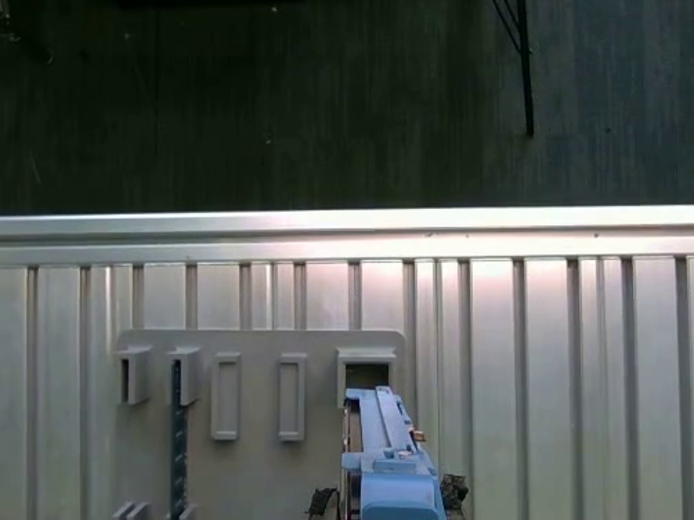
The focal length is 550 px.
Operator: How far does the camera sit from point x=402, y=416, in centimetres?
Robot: Approximately 21.0 cm.
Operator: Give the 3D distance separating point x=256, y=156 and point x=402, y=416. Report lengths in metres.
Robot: It comes to 1.093 m.
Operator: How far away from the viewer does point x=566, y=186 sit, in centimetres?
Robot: I'd estimate 122.9 cm.
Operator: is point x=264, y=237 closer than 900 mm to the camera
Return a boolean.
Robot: true
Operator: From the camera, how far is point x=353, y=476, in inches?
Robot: Roughly 5.5 in from the viewpoint.
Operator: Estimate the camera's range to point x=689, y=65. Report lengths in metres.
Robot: Estimated at 1.256 m.
